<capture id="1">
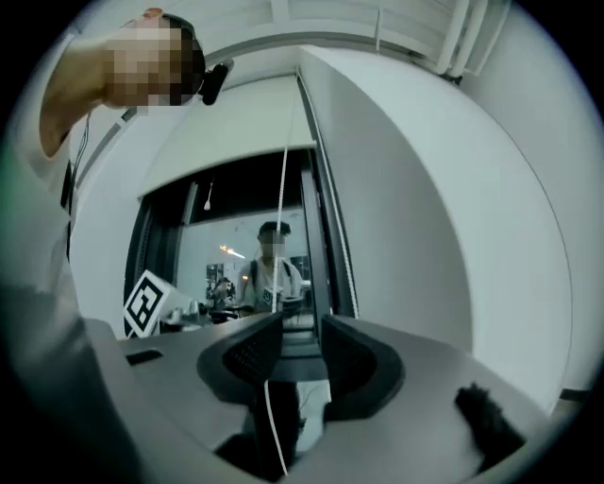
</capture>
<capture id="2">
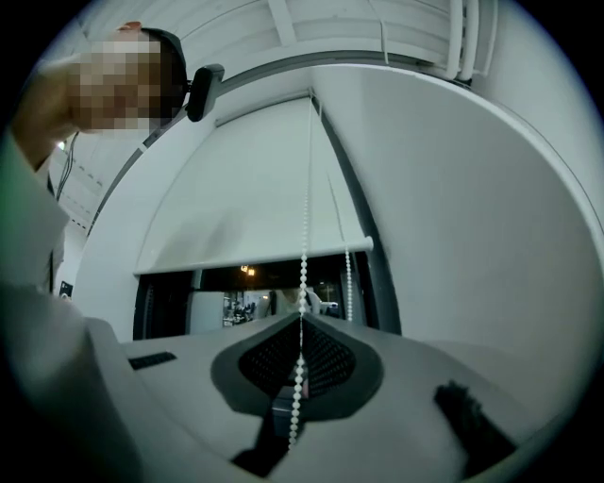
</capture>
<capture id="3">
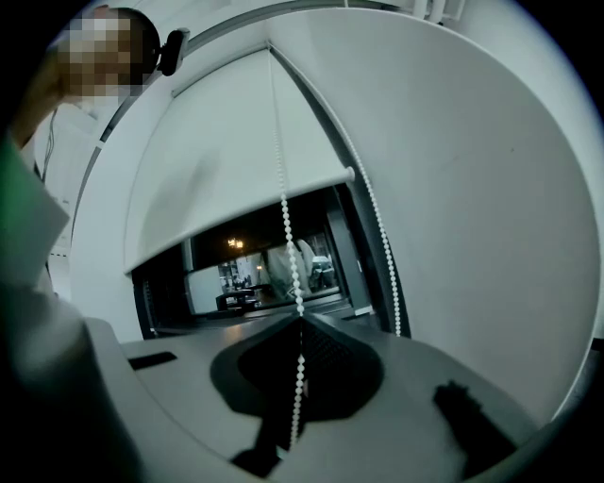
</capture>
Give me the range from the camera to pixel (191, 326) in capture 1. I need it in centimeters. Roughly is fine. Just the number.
11
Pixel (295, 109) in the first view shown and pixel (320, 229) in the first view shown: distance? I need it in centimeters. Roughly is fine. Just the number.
52
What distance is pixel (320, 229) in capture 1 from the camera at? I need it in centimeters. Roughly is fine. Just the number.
35
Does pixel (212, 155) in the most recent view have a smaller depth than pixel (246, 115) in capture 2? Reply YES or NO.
YES
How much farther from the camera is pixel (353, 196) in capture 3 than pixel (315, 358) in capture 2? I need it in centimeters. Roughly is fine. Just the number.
15
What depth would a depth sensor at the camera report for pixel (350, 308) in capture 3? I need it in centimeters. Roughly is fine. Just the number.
25
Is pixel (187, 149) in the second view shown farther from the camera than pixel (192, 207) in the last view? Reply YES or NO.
YES
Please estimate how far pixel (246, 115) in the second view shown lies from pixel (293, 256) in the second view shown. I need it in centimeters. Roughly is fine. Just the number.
113
